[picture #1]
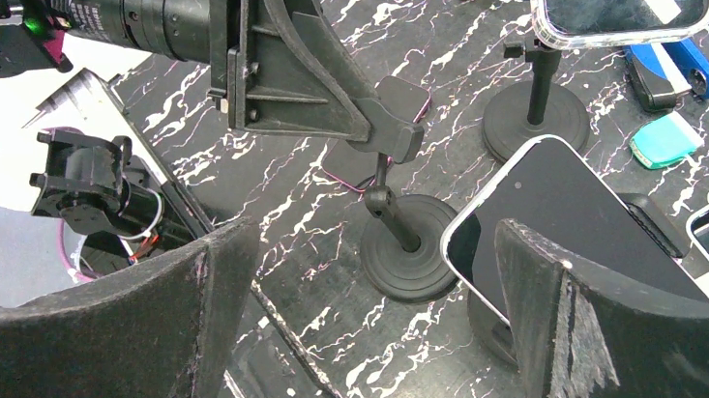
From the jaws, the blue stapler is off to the right as seen in the photo.
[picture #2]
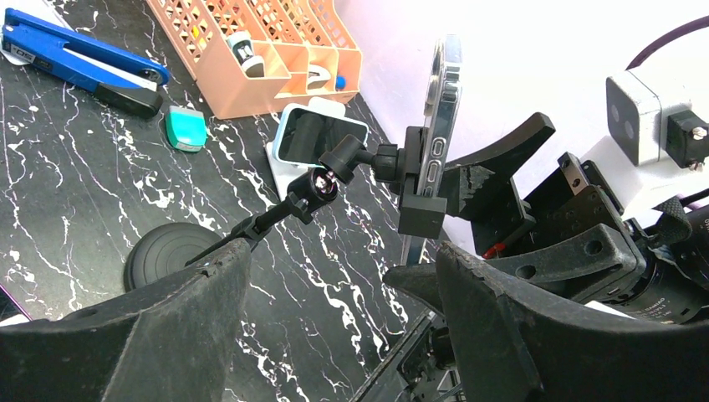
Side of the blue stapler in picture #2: left.
